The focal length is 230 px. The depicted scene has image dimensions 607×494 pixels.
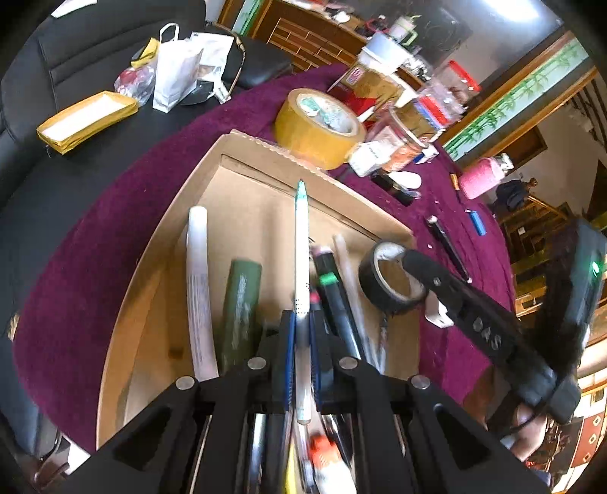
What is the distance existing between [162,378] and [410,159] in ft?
1.259

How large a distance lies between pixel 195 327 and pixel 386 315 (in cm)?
16.6

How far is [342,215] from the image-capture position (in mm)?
217

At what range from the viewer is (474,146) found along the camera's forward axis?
1.039m

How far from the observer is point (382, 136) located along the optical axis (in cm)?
28.7

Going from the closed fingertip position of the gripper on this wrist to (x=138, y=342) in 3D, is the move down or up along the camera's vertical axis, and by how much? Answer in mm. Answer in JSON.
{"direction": "down", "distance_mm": 20}

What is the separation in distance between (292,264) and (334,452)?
0.150 meters

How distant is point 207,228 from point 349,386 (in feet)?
0.472

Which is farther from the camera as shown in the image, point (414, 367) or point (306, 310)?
point (414, 367)

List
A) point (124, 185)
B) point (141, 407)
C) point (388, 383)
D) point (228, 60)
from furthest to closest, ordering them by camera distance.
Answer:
point (228, 60) > point (124, 185) > point (141, 407) > point (388, 383)

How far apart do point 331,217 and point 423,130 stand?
19.1 cm

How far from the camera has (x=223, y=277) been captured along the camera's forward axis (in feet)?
0.511

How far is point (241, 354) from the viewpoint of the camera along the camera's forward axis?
0.129 meters

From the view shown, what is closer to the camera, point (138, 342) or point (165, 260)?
point (138, 342)

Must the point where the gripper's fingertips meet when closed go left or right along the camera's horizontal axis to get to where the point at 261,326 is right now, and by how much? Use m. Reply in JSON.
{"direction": "left", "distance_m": 0.027}

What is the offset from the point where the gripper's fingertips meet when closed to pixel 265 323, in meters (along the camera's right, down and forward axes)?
(-0.025, 0.012, 0.024)

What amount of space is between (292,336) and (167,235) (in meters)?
0.098

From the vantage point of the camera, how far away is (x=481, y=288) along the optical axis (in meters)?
0.389

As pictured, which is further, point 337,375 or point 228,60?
point 228,60

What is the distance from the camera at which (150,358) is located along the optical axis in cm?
11.3

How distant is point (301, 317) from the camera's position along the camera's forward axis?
0.112 metres

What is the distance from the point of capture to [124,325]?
0.092 metres

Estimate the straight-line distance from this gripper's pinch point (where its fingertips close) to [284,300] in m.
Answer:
0.042

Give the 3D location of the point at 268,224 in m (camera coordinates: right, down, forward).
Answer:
(-0.028, -0.026, 0.188)

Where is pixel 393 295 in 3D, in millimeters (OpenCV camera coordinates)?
(66, 29, 159)

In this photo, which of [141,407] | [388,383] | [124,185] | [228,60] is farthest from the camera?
[228,60]

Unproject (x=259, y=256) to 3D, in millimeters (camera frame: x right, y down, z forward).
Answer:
(-32, 1, 175)
